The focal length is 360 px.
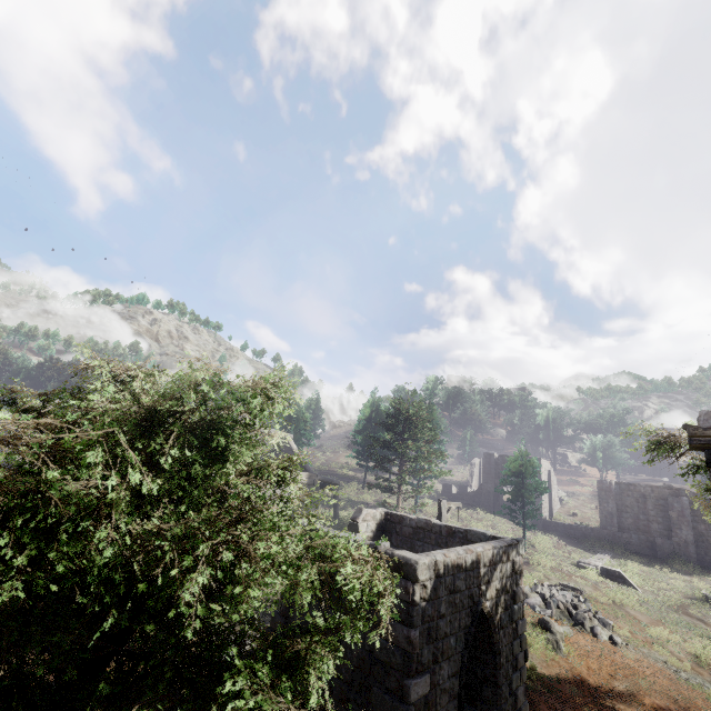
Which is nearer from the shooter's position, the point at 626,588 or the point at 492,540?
the point at 492,540

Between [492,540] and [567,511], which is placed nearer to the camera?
[492,540]

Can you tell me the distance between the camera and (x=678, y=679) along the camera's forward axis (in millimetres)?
13930

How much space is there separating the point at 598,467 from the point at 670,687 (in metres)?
52.0

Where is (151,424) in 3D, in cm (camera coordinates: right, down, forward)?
(-256, 87, 446)

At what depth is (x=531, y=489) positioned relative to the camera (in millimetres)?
26453

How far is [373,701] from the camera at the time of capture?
7.42 m

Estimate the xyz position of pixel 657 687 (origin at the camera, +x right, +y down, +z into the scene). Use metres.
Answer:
(10.96, 12.05, 12.92)

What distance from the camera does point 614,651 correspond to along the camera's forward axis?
14859 millimetres

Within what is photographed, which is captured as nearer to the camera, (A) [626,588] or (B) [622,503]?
(A) [626,588]

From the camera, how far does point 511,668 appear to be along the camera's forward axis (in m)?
10.0

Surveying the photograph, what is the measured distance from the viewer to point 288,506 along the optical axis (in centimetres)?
692

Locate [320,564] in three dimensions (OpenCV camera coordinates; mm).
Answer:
(-416, 2490, 4227)

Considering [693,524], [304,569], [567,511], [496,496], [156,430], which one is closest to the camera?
[304,569]

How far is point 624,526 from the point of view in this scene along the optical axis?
32.0 metres

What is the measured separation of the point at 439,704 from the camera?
761cm

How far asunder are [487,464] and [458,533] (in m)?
29.9

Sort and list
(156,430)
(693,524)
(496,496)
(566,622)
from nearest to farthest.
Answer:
(156,430), (566,622), (693,524), (496,496)

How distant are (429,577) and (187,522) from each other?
585 cm

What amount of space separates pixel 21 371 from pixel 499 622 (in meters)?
97.4

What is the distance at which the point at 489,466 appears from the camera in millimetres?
39719

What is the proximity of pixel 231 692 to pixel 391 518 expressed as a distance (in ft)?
39.4

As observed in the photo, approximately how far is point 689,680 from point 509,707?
10.7m
